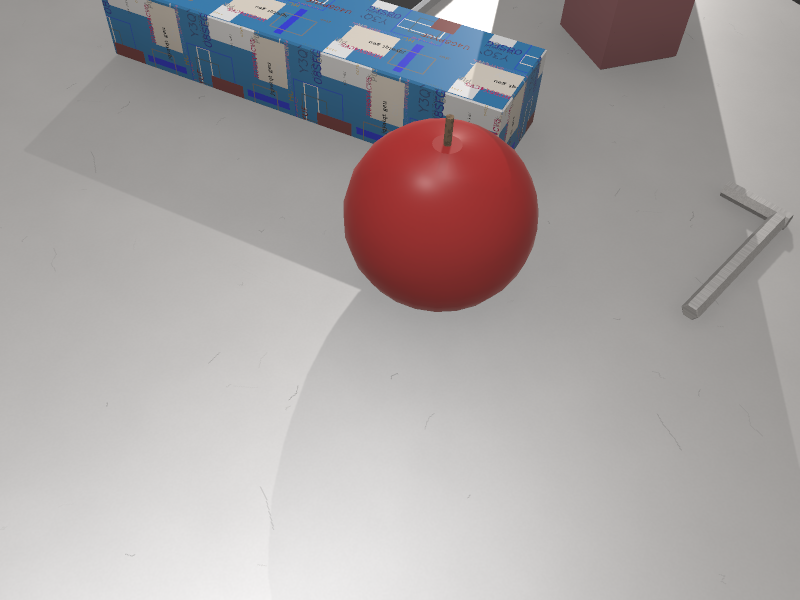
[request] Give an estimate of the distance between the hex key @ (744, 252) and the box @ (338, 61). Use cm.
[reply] 17.2cm.
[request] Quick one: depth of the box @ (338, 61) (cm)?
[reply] 30.9cm.
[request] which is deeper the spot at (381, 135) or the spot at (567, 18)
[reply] The spot at (567, 18).
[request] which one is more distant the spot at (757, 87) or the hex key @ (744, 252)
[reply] The spot at (757, 87).
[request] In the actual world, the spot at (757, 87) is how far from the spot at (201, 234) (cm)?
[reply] 26.8cm.
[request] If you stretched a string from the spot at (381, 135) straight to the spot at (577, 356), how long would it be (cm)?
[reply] 12.8cm.
